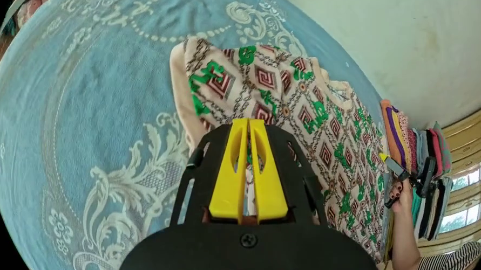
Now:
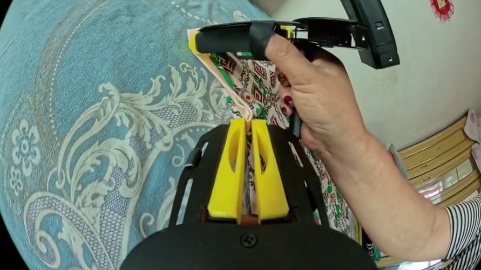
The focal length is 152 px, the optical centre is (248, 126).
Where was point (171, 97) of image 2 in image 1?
[153, 161]
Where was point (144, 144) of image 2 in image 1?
[138, 214]
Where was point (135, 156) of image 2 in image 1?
[133, 225]
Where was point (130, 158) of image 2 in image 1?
[130, 227]
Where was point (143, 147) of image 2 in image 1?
[138, 217]
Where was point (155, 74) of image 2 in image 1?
[132, 142]
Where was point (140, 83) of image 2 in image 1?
[120, 158]
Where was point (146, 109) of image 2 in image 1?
[132, 182]
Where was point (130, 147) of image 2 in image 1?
[128, 218]
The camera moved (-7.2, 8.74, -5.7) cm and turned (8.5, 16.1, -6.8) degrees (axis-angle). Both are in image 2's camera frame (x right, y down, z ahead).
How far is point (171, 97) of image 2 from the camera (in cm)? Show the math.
Match in image 1: (153, 161)
Lens distortion: too large to triangulate
Estimated depth ≈ 17.8 cm
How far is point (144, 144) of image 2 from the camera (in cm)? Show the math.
Match in image 1: (138, 214)
Lens distortion: too large to triangulate
Estimated depth ≈ 13.5 cm
